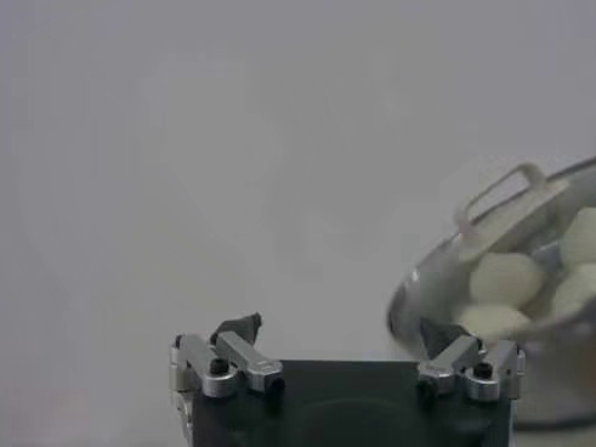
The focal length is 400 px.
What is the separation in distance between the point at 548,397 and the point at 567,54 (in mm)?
639

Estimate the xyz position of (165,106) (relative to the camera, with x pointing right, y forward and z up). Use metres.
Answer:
(-0.213, 0.659, 0.189)

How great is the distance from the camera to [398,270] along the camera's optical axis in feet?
2.171

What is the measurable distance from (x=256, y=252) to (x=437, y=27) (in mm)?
477

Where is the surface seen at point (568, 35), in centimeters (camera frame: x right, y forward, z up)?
(45.7, 64.0, 31.7)

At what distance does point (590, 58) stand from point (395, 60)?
1.101 ft

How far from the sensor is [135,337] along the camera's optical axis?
25.96 inches

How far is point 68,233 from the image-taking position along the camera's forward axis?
2.148ft

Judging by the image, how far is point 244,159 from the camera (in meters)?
0.656

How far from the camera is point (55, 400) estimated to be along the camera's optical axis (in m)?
0.659

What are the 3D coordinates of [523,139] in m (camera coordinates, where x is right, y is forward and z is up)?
(0.382, 0.649, 0.143)

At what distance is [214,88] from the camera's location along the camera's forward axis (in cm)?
65.7

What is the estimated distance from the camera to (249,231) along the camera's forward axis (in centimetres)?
65.8

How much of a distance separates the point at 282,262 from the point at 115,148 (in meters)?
0.322

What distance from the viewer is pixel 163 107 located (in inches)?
25.93

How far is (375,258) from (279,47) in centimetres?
38.0

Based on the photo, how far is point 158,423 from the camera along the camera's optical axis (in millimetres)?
663

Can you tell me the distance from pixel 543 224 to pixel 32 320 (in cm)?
74.3
